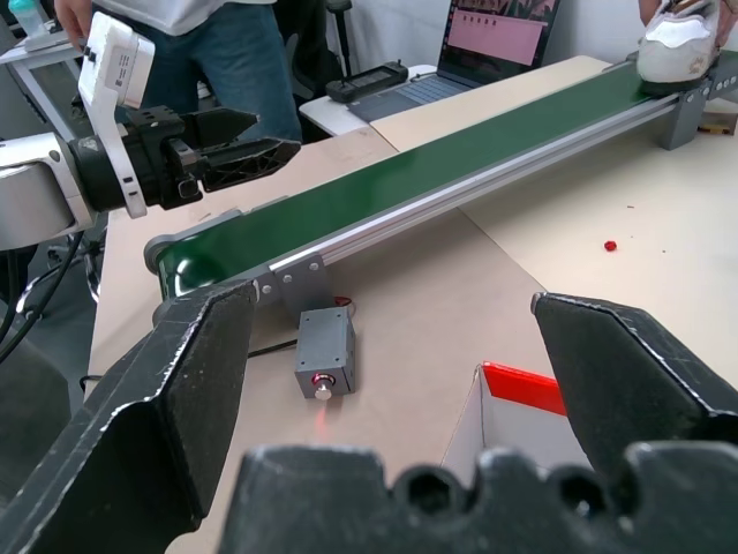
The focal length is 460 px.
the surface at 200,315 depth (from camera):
74 millimeters.
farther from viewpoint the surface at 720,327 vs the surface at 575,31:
The surface at 575,31.
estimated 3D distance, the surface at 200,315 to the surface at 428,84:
1031 millimeters.
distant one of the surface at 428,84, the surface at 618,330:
The surface at 428,84.
